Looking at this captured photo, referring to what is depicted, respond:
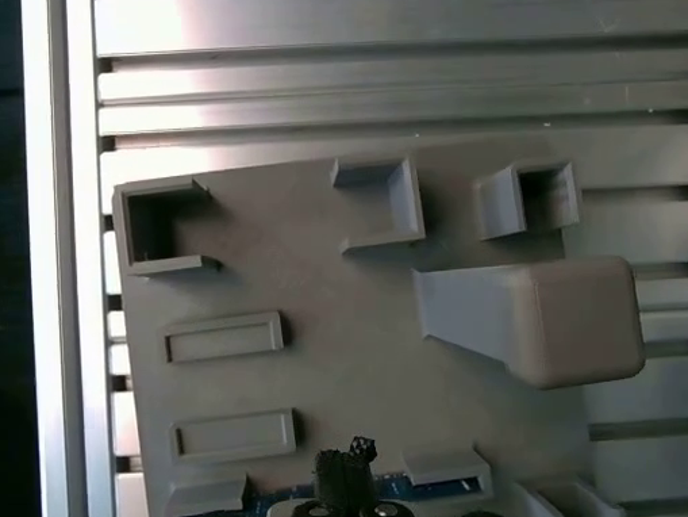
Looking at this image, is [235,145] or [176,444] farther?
[235,145]

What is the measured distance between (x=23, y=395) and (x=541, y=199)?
3.573 feet

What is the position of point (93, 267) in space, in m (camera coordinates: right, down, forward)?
(-0.124, 0.004, 0.257)

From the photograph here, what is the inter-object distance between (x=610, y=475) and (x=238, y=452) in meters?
0.19

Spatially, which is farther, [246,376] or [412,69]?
[412,69]

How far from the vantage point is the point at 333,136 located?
0.889 feet

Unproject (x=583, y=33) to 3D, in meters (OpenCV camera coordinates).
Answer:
(0.123, -0.116, 0.283)

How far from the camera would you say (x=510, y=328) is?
13.3 cm

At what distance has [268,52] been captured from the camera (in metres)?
0.27

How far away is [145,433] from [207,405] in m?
0.03

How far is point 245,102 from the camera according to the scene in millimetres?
267

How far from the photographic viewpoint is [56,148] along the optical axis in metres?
0.26

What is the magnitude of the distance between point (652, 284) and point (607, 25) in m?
0.14

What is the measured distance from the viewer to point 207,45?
26.7 cm

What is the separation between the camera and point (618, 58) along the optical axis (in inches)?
11.23

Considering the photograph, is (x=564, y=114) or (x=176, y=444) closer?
(x=176, y=444)

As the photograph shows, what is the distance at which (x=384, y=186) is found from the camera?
0.26 meters
